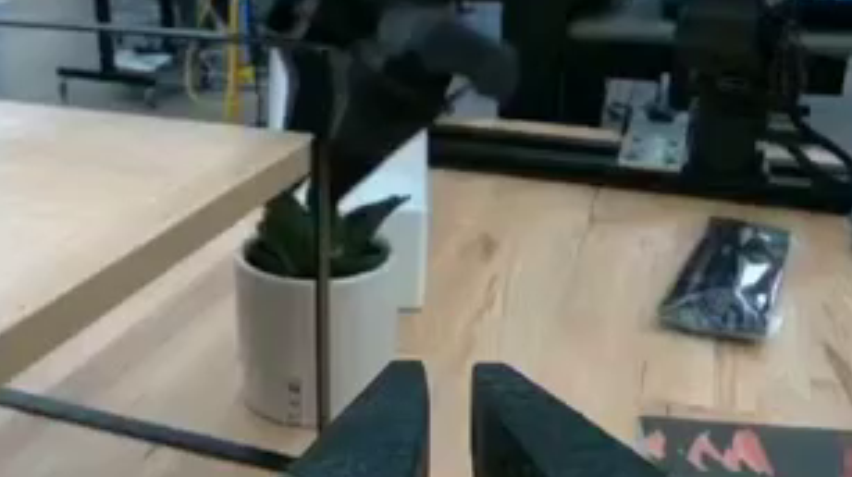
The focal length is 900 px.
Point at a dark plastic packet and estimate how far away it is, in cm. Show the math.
Location: (720, 303)
Opposite edges: (684, 270), (779, 289)
Size in the image = √((779 − 684)² + (289 − 270)²) = 97 px
True size ≈ 5.6 cm
Distance = focal length × true size ÷ size in the image = 900 × 5.6 ÷ 97 = 52.0 cm
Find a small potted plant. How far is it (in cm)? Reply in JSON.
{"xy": [276, 262], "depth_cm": 41.1}
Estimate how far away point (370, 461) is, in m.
0.076
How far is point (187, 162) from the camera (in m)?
0.305
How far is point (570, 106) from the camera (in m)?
1.097
